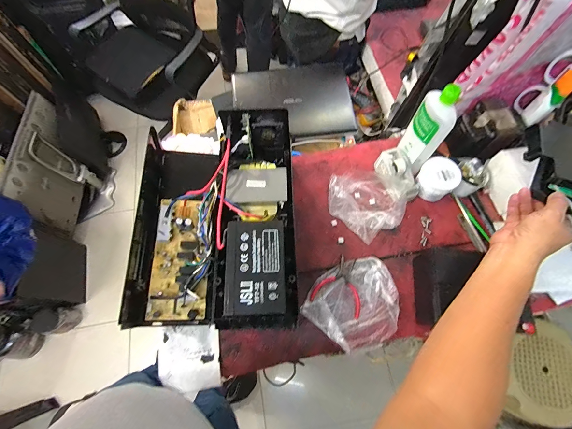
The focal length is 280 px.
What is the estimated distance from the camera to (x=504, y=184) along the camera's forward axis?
1.914ft

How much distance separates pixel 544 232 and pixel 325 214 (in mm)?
352

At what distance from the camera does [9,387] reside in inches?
50.76

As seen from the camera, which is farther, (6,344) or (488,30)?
(6,344)

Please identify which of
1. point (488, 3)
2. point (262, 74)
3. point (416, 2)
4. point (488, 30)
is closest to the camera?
point (488, 3)

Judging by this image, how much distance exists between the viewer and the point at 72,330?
133.9 centimetres

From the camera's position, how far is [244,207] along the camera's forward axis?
1.701 ft

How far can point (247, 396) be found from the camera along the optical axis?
121.8cm

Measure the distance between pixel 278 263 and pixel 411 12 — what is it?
3.641 ft

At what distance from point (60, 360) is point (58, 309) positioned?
0.834 feet

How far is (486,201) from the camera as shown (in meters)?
0.62

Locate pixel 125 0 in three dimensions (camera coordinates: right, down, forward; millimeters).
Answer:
(-768, -1025, 1338)

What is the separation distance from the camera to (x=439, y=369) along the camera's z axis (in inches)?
13.24

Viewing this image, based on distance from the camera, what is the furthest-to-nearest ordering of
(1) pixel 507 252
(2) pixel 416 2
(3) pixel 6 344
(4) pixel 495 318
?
(3) pixel 6 344 > (2) pixel 416 2 > (1) pixel 507 252 > (4) pixel 495 318

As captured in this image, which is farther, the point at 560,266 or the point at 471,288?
the point at 560,266

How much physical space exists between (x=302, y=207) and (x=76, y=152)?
1610 mm

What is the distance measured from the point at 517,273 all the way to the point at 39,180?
5.515 feet

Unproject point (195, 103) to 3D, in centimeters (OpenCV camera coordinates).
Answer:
(-27.6, -33.9, 85.0)

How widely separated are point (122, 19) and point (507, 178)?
6.204 ft

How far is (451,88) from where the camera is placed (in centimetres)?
47.4

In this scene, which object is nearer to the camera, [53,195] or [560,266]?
[560,266]

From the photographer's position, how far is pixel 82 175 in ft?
4.80

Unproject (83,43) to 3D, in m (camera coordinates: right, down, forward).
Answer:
(-1.130, -0.957, 1.560)
